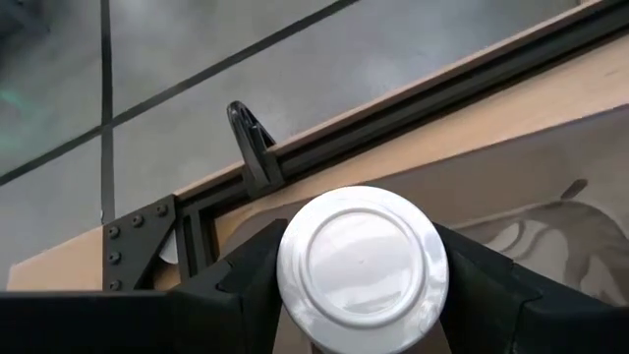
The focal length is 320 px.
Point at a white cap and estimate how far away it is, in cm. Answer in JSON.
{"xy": [364, 261], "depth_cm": 8.2}
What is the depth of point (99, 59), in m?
2.02
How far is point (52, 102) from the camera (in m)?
1.98
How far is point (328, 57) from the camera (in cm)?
143.2
